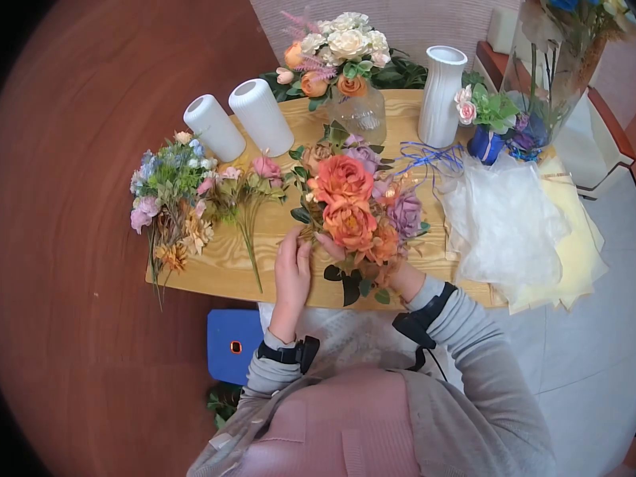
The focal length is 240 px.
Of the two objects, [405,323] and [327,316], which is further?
[327,316]

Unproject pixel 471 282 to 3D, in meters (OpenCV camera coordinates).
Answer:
(0.281, 0.083, 0.378)

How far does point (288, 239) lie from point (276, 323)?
141mm

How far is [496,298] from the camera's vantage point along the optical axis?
0.346m

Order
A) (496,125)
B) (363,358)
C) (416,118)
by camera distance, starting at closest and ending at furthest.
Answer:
1. (496,125)
2. (363,358)
3. (416,118)

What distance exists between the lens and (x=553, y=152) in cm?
37.3

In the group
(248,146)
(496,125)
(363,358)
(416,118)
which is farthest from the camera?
(248,146)

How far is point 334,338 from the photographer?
0.552 meters

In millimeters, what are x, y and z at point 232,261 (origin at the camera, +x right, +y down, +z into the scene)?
(-197, 52, 533)

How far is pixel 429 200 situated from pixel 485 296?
222 mm

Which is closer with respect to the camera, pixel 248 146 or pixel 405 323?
pixel 405 323

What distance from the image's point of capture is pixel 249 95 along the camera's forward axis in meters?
0.431

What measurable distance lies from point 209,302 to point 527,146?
3.784 feet

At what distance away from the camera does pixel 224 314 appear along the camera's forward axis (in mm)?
839

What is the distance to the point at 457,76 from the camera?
31.3 centimetres

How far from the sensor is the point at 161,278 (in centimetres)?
59.5

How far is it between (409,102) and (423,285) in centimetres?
50.5

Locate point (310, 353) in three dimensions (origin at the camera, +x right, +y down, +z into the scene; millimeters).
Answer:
(-18, 209, 410)

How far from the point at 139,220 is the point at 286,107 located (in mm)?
553

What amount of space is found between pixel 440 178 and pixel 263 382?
0.524 metres

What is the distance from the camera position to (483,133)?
1.280 ft

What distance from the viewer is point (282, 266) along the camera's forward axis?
384 mm
